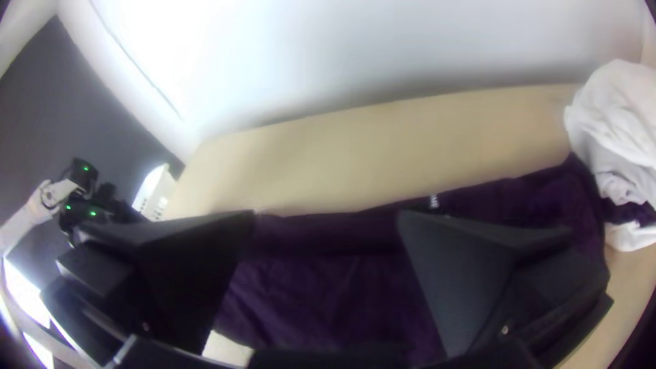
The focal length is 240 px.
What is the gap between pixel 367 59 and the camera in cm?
52.7

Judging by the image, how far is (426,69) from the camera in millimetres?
498

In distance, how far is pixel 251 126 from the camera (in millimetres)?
878

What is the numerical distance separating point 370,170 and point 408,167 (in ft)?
0.181

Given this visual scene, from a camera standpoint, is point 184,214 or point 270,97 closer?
point 184,214

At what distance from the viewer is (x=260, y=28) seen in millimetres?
520

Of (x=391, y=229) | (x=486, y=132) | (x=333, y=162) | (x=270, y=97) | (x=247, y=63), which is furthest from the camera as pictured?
(x=270, y=97)

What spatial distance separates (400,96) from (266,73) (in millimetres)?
385

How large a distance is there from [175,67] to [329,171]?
0.766 meters

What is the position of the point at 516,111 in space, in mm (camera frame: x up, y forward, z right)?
(68, 266, 283)

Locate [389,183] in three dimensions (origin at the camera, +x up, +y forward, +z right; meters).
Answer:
(-0.035, 0.301, 0.079)

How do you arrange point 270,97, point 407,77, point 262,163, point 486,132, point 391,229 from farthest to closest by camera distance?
point 270,97
point 407,77
point 262,163
point 486,132
point 391,229

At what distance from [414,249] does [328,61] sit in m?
0.551

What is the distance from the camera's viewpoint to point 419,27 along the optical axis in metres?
0.421

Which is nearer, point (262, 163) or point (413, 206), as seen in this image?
point (413, 206)

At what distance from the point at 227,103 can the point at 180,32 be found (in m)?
0.326

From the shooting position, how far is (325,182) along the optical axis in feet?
1.154

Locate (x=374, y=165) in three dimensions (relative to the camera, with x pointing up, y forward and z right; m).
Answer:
(-0.013, 0.331, 0.065)

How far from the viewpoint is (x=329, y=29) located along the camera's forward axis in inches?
19.07

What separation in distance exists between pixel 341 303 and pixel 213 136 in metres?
1.033

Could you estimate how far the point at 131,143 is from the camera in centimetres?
112.3

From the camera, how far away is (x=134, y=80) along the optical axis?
0.835 meters

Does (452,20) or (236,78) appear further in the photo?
(236,78)
